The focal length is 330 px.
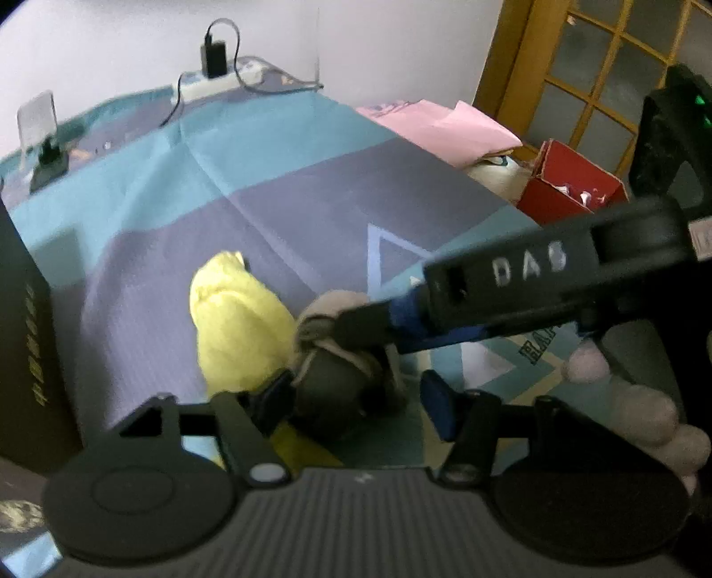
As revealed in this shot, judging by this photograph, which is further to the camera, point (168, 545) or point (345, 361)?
point (345, 361)

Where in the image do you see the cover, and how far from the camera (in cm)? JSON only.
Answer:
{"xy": [311, 190], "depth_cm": 28.9}

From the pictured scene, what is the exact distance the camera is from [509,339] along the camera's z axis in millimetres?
212

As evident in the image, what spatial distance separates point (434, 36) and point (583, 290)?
103.0cm

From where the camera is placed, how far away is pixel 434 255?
255mm

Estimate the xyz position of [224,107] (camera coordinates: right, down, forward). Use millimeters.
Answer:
(-202, -271, 392)

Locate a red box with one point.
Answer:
[569, 187]

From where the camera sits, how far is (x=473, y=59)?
90.9 cm

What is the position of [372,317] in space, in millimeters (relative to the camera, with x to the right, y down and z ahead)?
(3, 8, 122)

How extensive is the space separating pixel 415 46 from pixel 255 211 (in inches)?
32.39

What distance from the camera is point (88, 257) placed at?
20.8 cm

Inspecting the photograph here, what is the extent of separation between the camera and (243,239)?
23.9 centimetres

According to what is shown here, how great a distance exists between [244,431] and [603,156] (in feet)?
4.605

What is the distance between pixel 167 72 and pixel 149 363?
0.555 m

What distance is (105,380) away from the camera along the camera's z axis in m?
0.151

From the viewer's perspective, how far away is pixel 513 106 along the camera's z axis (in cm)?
108.7

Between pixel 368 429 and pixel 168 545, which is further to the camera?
pixel 368 429

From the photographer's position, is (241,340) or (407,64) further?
(407,64)

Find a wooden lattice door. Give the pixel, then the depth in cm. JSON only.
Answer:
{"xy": [600, 66], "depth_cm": 74.1}

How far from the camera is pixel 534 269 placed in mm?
67

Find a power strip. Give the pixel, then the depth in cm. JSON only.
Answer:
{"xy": [213, 82], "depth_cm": 42.3}
